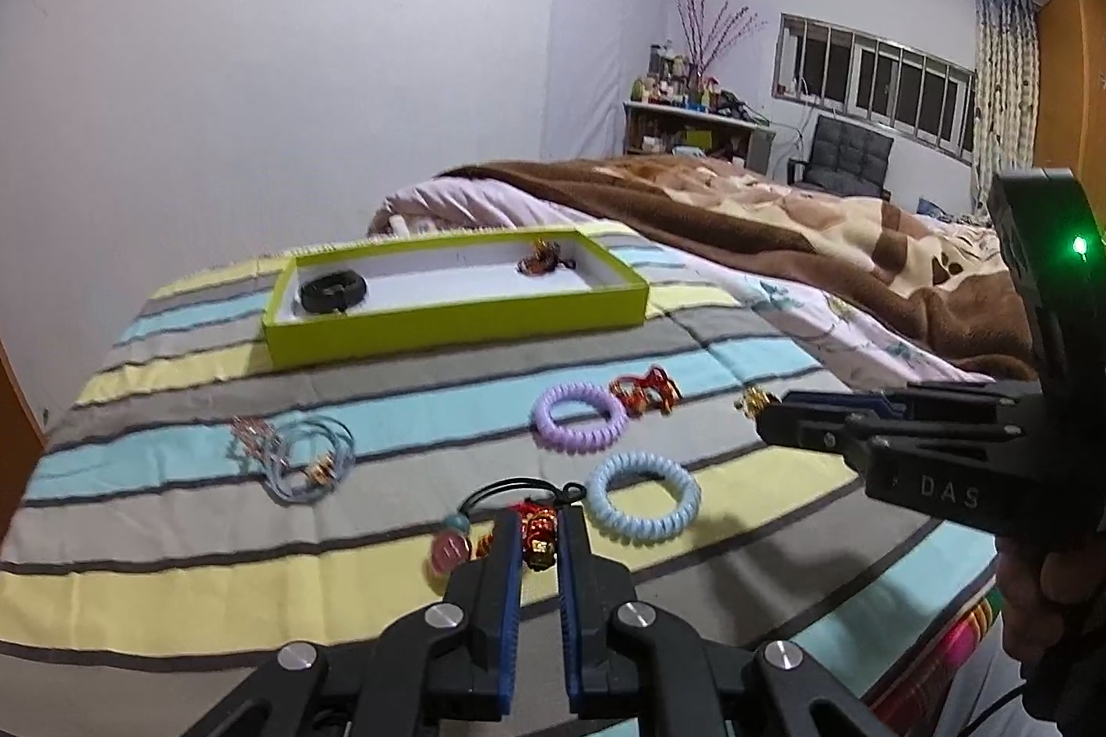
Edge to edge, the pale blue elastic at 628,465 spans 5.3 centimeters.
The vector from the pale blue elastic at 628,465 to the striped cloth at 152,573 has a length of 23.9 centimeters.
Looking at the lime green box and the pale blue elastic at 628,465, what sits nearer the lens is the pale blue elastic.
